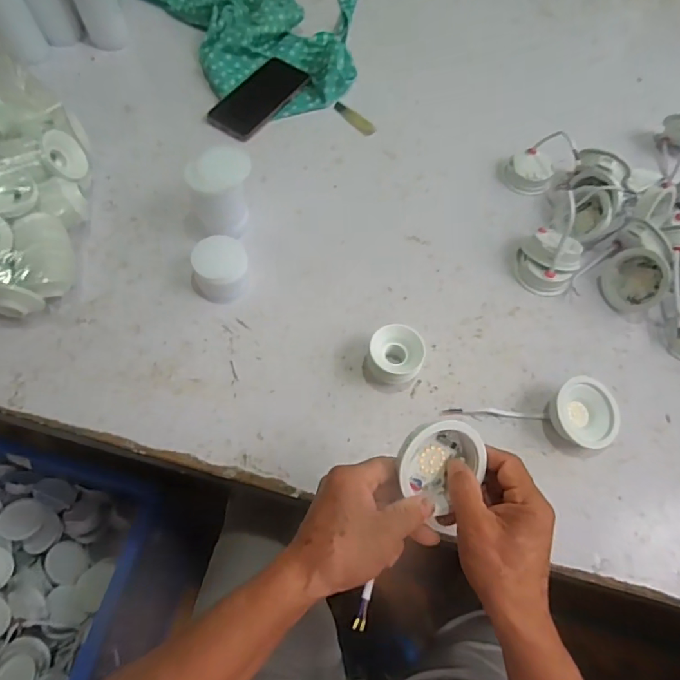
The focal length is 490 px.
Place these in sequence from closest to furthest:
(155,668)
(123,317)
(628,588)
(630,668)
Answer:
(155,668) → (628,588) → (123,317) → (630,668)

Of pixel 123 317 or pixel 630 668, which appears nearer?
pixel 123 317

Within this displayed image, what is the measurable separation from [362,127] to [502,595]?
2.056 ft

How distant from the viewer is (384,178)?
0.668 meters

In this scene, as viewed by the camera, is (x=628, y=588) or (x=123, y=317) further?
(x=123, y=317)

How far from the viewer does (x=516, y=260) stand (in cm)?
61.5

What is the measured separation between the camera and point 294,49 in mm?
769

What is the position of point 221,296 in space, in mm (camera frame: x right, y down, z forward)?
(-136, -50, 564)

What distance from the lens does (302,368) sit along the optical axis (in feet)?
1.764

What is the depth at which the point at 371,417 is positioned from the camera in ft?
1.681

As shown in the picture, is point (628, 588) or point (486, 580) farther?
point (628, 588)

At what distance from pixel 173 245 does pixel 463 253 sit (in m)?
0.365

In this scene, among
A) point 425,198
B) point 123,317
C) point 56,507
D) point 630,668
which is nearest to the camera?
point 123,317

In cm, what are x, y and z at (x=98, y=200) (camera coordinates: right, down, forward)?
(-31.2, -18.0, 62.9)

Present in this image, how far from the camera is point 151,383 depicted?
521mm

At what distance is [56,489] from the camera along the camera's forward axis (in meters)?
0.908

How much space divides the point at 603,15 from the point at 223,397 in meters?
0.965

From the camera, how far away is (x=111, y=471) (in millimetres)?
763

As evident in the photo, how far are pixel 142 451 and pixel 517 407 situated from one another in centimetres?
39.2

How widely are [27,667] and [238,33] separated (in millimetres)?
995

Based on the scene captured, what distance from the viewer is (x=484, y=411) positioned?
523 mm

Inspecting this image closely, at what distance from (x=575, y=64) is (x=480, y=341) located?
0.586m

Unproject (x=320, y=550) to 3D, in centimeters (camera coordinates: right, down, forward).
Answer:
(-1.3, 13.5, 31.3)
